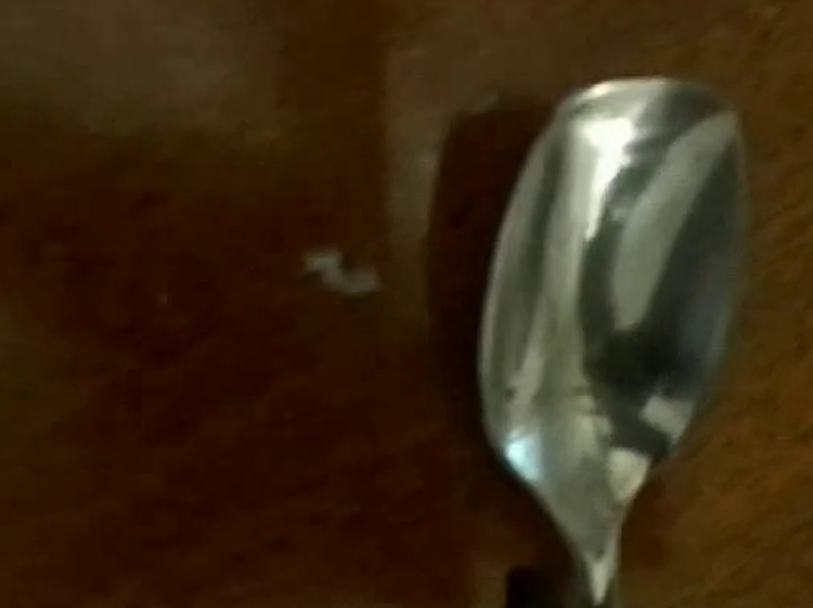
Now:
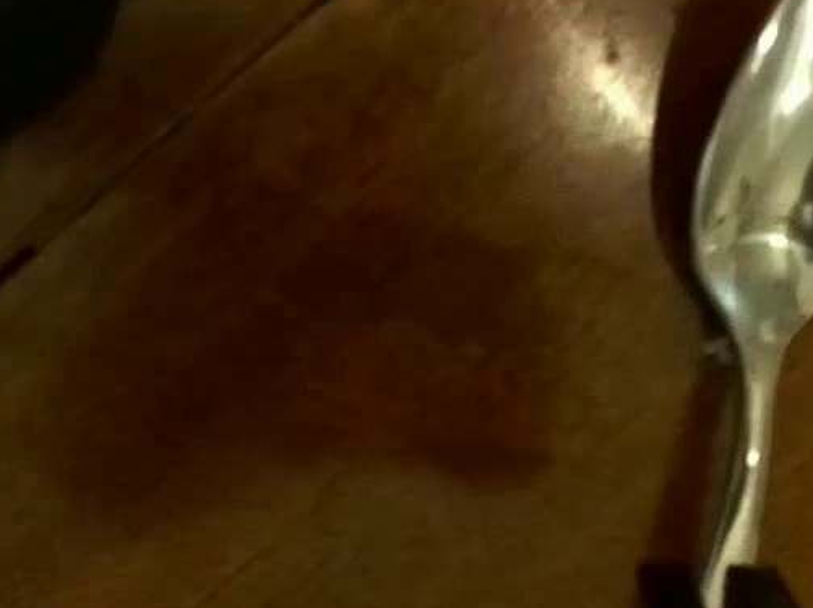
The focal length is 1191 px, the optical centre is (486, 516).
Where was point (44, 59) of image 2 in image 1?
out of view
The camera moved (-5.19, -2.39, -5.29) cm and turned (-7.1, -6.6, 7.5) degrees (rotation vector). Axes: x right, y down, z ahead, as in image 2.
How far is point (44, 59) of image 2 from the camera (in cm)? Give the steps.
Match in image 1: out of view, so can't triangulate
Depth ~ 16.6 cm
